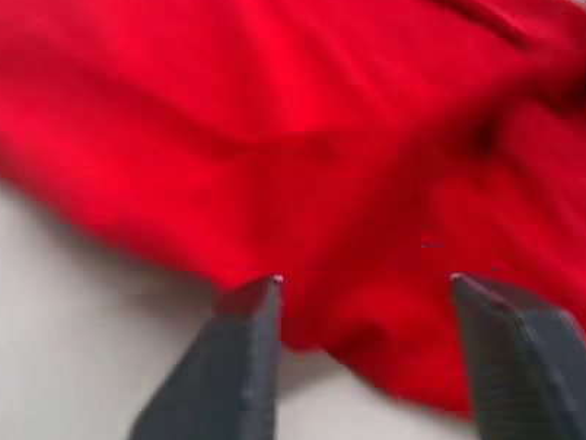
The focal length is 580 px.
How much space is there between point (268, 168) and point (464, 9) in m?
0.136

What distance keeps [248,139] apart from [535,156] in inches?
3.88

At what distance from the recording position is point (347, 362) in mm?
137

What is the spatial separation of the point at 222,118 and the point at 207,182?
2.9cm

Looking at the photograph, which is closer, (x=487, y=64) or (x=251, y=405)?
(x=251, y=405)

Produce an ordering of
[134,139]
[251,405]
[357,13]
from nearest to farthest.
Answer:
[251,405] → [134,139] → [357,13]

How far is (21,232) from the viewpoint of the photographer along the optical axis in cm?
16.2

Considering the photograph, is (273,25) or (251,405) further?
(273,25)

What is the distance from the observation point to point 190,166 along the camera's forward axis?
0.173 metres

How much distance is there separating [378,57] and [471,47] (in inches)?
1.69

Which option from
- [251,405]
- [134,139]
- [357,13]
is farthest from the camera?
[357,13]

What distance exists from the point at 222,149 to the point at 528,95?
0.119 metres

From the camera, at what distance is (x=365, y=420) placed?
13.1 centimetres

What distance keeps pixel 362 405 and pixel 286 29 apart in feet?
0.487

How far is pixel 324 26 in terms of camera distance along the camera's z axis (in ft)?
0.755

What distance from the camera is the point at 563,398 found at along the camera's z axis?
0.061 m

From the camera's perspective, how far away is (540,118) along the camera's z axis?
0.209 metres

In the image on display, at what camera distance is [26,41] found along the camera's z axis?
19.3cm

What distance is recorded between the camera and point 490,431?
79mm

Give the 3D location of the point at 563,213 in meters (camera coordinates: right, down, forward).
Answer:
(0.087, -0.002, 0.182)

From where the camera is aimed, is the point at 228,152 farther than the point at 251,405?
Yes

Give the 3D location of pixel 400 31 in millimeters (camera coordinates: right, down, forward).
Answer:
(44, -77, 237)

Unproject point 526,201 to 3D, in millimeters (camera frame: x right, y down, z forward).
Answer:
(77, -6, 187)
